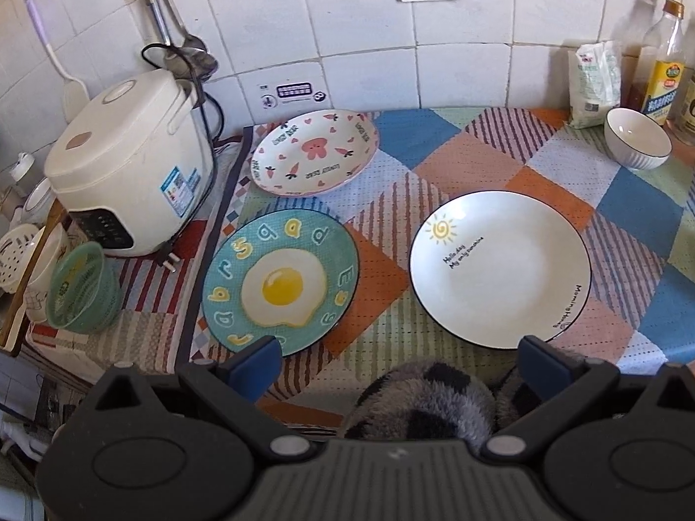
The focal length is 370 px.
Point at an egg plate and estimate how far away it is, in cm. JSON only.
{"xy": [282, 279], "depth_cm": 43.8}
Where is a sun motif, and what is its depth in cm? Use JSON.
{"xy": [441, 230], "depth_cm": 44.0}
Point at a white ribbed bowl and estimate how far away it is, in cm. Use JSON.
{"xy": [634, 131], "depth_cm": 49.1}
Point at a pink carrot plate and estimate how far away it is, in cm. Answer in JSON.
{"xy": [318, 151], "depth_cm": 57.0}
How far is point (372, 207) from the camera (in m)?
0.496
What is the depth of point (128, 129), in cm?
35.8
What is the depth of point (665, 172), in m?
0.484
